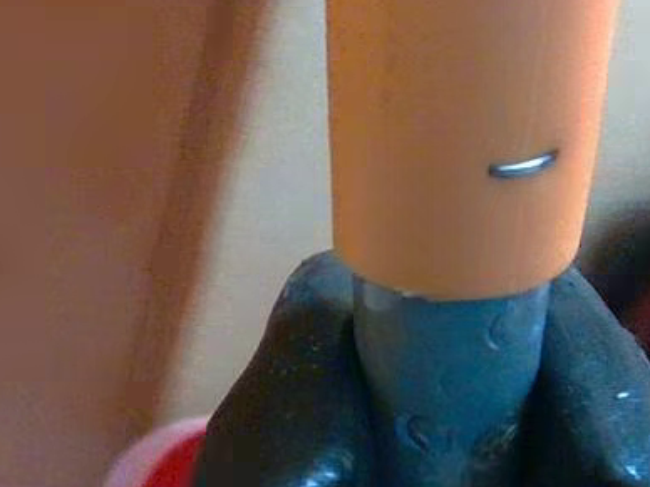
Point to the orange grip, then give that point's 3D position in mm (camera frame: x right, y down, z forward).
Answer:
[476, 47], at (12, -15, 52)

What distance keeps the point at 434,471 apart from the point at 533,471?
0.01m

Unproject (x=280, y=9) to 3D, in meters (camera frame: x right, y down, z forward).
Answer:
(-0.037, -0.196, 0.577)

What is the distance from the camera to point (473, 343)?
0.198ft

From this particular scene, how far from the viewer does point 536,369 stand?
0.07 meters

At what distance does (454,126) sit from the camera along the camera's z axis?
5.3cm

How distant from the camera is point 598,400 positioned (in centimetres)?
6.0

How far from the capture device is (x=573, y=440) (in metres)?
0.06

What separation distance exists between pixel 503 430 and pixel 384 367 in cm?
1.4

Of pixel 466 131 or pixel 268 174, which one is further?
pixel 268 174

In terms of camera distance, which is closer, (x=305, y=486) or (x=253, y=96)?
(x=305, y=486)

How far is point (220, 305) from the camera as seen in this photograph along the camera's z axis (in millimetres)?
759

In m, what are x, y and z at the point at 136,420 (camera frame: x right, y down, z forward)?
(-0.227, 0.215, 0.843)

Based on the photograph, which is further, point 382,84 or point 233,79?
point 233,79

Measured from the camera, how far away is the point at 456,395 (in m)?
0.06

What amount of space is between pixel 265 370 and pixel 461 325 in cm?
2.2

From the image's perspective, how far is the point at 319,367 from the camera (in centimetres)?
6.7

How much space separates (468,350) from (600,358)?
13 millimetres
